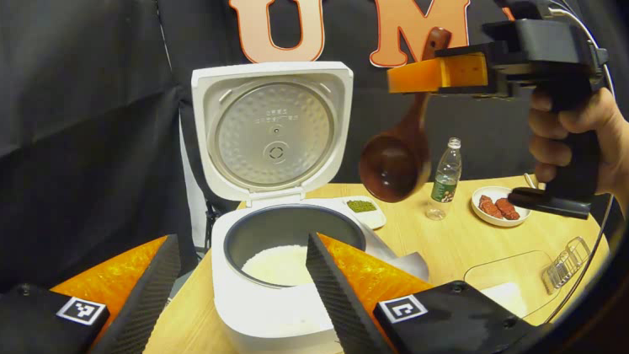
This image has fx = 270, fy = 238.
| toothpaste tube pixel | Not visible. |
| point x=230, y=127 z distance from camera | 35.9 cm. |
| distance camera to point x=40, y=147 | 34.3 cm. |
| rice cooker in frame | Yes. |
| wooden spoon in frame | Yes. |
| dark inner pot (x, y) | x=290, y=233 |
